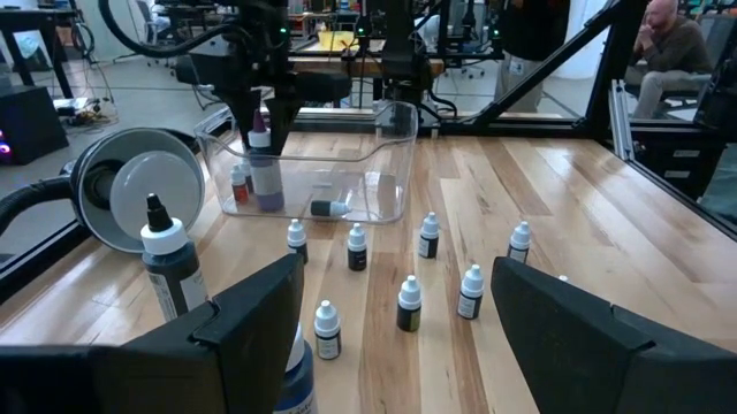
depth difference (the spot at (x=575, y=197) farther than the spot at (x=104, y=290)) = 17.1 cm
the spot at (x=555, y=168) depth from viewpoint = 60.1 cm
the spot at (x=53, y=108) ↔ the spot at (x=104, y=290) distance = 376.7 cm
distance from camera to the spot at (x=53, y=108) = 308.2 cm
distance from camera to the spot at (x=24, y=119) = 284.1 cm
